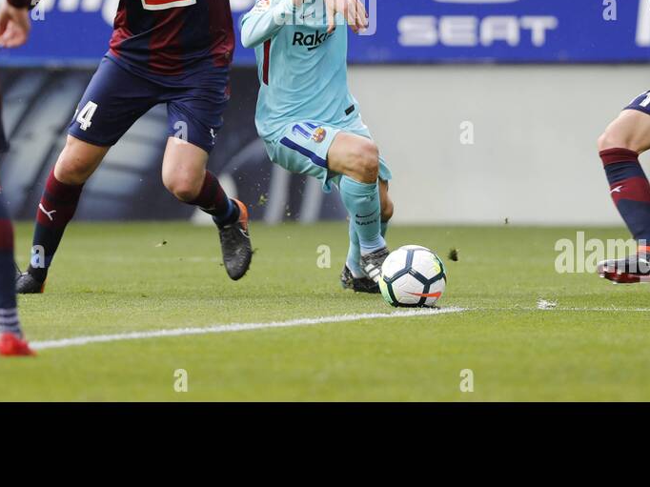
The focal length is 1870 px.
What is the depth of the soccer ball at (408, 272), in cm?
835.9
